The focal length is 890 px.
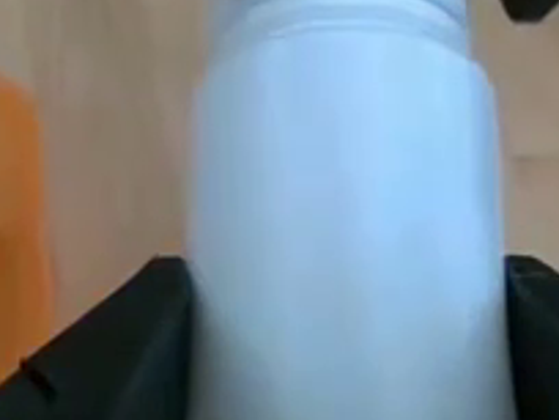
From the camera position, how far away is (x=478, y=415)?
96mm

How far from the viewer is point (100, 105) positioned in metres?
0.365

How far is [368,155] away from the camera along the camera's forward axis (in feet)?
0.342

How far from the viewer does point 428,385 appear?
0.097 meters

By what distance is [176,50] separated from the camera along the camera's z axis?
39.0 centimetres

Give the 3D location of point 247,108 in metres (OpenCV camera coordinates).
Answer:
(-0.004, -0.013, 0.111)

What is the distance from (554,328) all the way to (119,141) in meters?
0.289

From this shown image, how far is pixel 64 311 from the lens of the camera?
312 mm

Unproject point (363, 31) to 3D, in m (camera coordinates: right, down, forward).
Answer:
(0.010, -0.022, 0.110)

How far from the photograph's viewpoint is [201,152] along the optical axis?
117 mm

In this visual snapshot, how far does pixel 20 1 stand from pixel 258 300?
0.326 metres

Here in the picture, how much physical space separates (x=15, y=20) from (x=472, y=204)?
1.043 ft

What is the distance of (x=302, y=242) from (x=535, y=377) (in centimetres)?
2.9

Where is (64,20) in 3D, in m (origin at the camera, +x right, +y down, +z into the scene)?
(-0.096, -0.084, 0.387)

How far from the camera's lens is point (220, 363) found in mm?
101

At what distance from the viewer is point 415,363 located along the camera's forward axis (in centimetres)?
9.7
